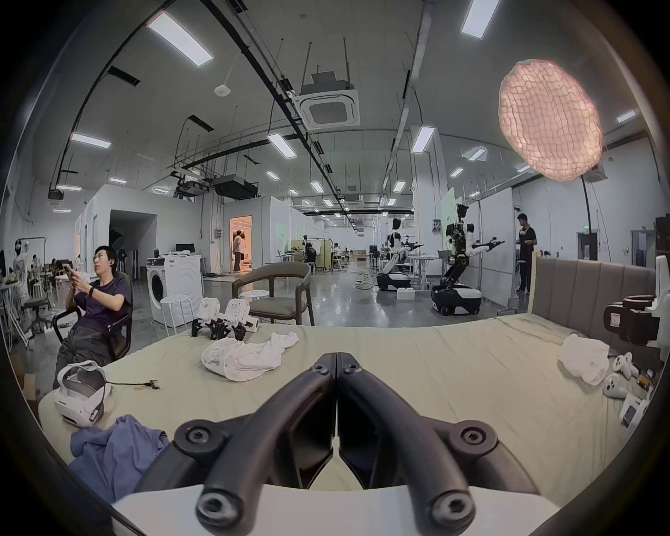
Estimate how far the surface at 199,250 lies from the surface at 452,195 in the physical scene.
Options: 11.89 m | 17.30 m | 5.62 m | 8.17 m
8.17 m
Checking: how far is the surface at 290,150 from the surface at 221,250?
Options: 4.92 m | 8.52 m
4.92 m
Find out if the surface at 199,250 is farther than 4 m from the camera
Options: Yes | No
Yes
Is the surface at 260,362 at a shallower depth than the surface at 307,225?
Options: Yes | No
Yes
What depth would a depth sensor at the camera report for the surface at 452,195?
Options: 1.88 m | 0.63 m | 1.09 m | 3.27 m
3.27 m
